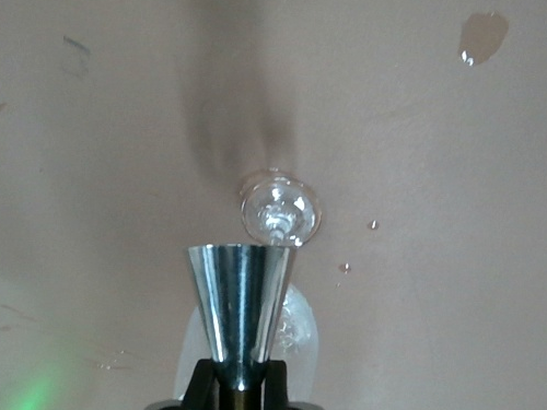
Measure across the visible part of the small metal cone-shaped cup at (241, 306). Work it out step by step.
Physical size: about 4.9 cm
Edge pixels: (241, 244), (241, 389)
Size in the image = 389 - 244 = 145 px
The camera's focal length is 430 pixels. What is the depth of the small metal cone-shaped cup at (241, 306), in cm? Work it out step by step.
Depth = focal length * physical size / size in the image = 430 * 4.9 / 145 = 14.5 cm
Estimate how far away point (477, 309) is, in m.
0.389
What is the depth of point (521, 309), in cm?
38.1
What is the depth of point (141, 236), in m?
0.396
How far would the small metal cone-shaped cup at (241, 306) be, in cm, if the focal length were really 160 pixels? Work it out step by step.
Depth = focal length * physical size / size in the image = 160 * 4.9 / 145 = 5.4 cm
